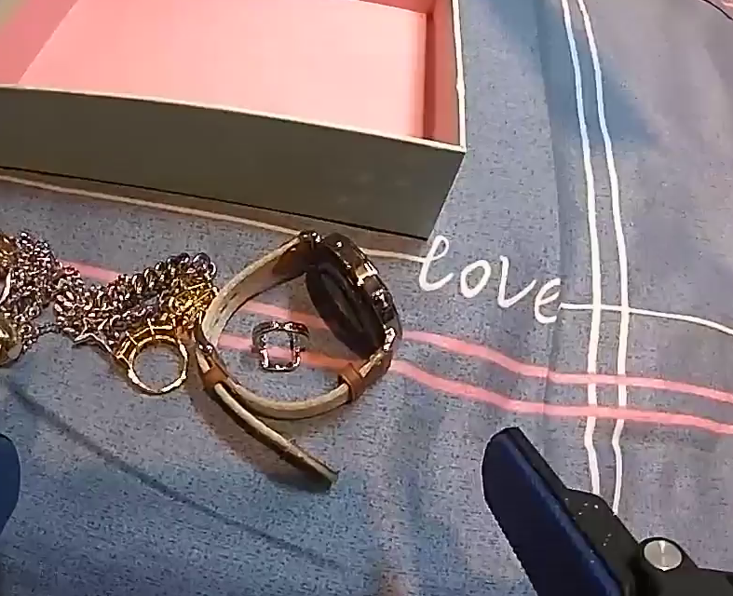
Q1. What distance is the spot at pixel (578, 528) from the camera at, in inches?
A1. 3.3

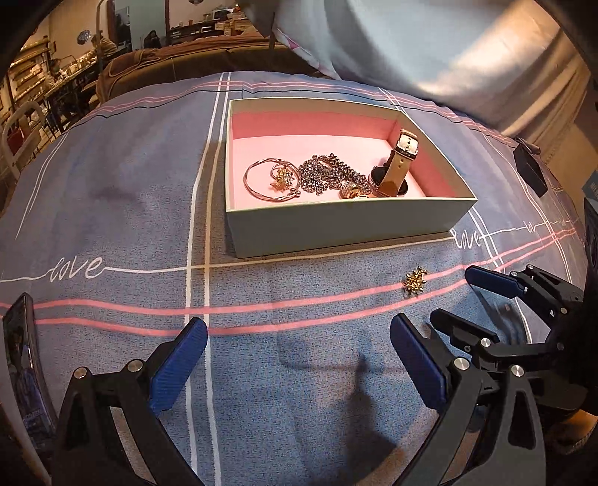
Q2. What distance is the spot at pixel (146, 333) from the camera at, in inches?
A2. 4.5

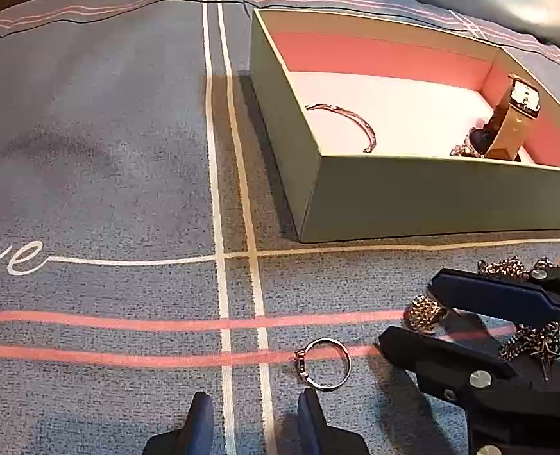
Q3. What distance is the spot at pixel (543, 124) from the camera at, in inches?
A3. 9.1

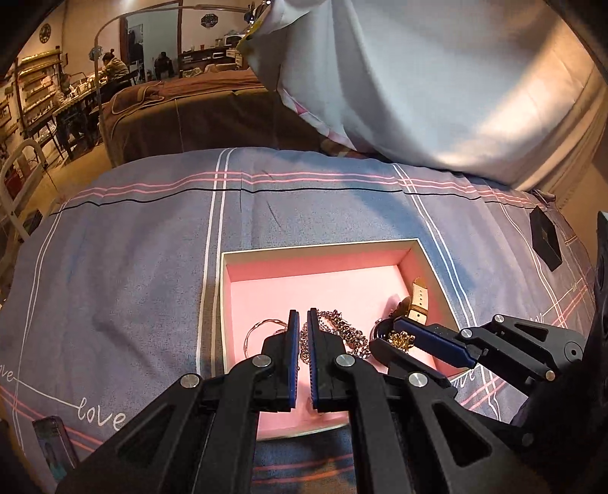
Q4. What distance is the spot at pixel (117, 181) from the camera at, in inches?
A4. 10.9

